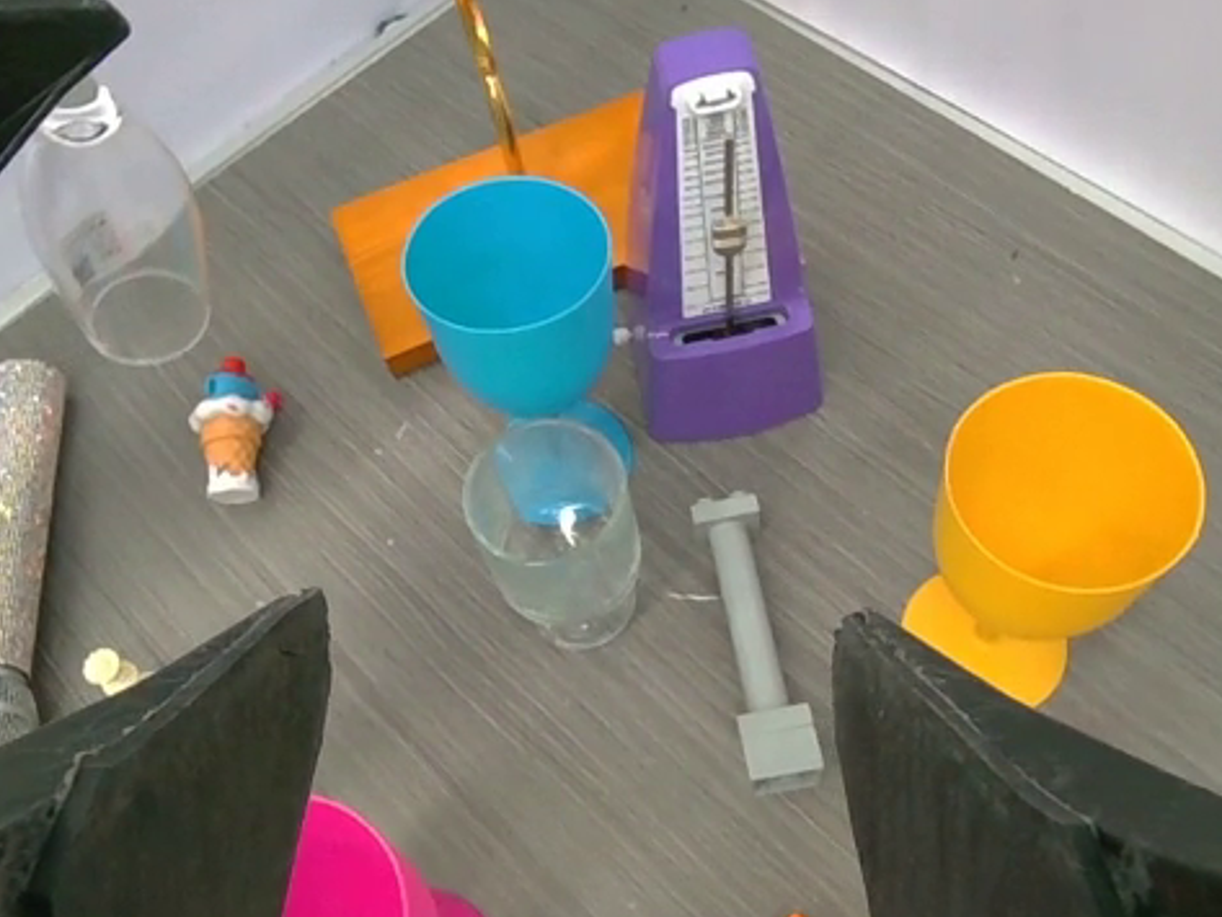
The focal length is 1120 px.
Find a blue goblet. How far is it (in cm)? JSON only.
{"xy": [507, 249], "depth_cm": 49.1}
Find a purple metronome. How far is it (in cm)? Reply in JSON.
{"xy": [727, 316], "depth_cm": 53.6}
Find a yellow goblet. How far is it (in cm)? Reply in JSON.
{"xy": [1068, 497], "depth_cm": 43.4}
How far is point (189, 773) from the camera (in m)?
0.101
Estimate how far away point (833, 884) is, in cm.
47.8
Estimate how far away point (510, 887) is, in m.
0.494
